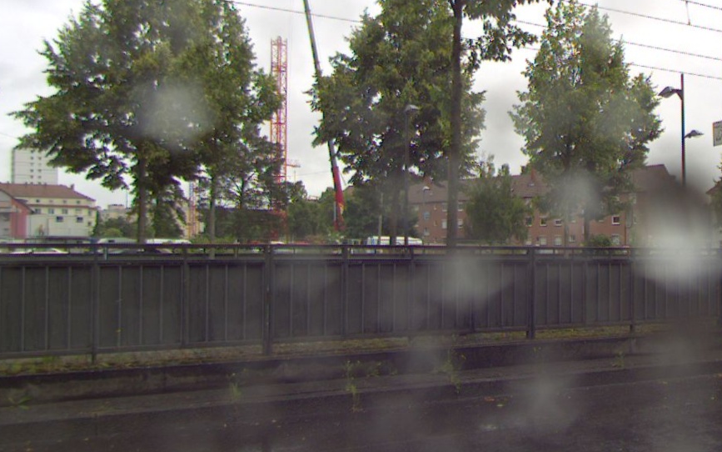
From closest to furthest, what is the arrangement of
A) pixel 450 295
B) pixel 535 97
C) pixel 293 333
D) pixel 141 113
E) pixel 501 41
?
pixel 293 333, pixel 450 295, pixel 501 41, pixel 535 97, pixel 141 113

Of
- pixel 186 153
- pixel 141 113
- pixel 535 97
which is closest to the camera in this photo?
pixel 535 97

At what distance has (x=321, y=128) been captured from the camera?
32565 millimetres

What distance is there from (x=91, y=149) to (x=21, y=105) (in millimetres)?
2643

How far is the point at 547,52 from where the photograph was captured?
72.5 ft

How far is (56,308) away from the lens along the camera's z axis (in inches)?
272

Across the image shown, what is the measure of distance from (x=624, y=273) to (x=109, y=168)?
2327 centimetres

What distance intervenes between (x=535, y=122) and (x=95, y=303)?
17.7m

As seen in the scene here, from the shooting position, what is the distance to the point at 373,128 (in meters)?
35.9

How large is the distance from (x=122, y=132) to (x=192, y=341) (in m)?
23.9

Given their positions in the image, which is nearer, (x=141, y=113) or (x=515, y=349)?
(x=515, y=349)

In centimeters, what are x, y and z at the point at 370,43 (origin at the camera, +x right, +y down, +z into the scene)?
(49, -715, 3375)

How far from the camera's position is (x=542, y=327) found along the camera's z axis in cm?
849

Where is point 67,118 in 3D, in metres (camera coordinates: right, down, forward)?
(-9.60, -3.42, 28.83)

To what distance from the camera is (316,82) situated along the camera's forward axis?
1301 inches

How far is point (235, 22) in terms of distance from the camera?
64.2ft

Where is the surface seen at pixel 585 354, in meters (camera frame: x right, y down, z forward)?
(2.27, 1.24, 8.07)

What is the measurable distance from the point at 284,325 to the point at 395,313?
3.52ft

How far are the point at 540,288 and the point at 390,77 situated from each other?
74.2 feet

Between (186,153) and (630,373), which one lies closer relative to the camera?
(630,373)

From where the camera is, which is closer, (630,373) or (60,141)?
(630,373)

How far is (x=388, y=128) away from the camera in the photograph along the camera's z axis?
104 feet

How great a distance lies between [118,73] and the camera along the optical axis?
93.1 ft
